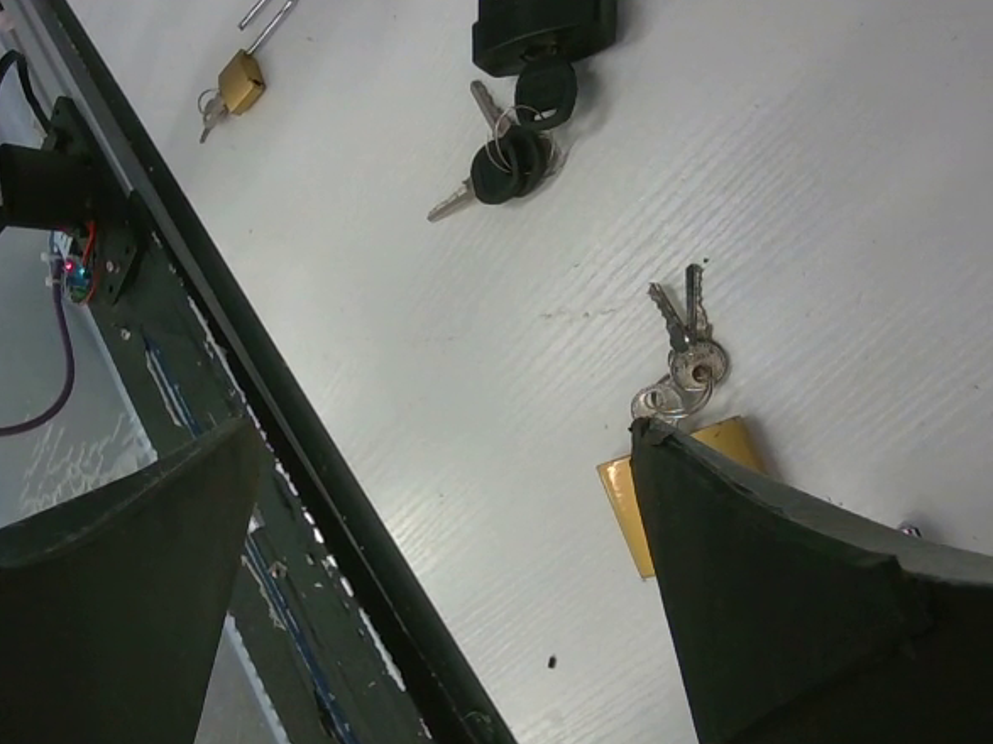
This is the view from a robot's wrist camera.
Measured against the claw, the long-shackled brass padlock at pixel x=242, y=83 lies left.
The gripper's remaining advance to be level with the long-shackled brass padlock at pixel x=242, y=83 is 29.4 centimeters.
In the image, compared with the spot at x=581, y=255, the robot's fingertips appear lower.
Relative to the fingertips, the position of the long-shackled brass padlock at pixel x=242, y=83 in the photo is higher.
